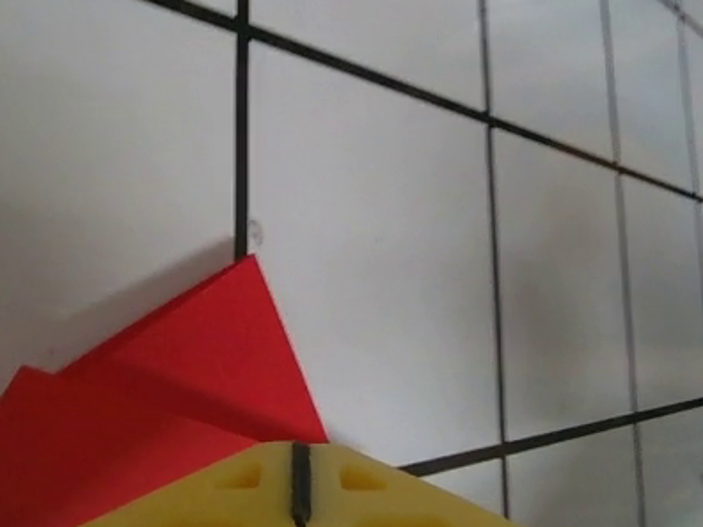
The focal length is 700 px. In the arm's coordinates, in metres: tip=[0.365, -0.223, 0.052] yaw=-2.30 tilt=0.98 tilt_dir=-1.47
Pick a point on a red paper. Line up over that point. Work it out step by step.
Red paper: at (64, 451)
Where the gripper would land: (140, 453)
Offset right in the picture ≈ -0.013 m
Offset up in the picture ≈ 0.001 m
Picture right, in the arm's axes = (cos(yaw), sin(yaw)) = (cos(-2.30), sin(-2.30)) = (-0.666, -0.746)
Picture up, in the arm's axes = (-sin(yaw), cos(yaw)) = (0.746, -0.666)
Move = offset right * picture right + offset up * picture up = -0.013 * (-0.666, -0.746) + 0.001 * (0.746, -0.666) = (0.009, 0.009) m
Target = tip + move = (0.365, -0.223) + (0.009, 0.009) = (0.374, -0.214) m
Length of the move = sqrt(0.009^2 + 0.009^2) = 0.013 m
Lined up before the move (within 0.02 m)? 0.013 < 0.02, so yes
